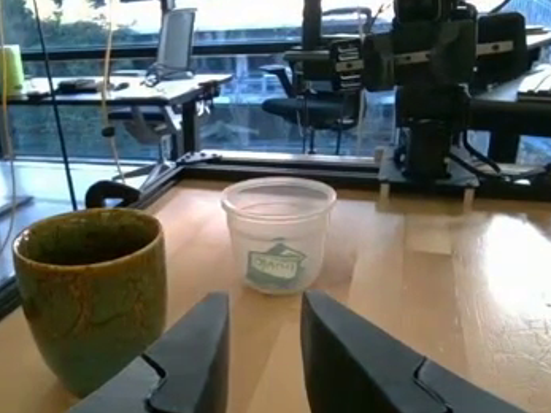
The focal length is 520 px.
> Is the round cup at (272, 229)'s width under 7 inches? Format: JSON
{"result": true}
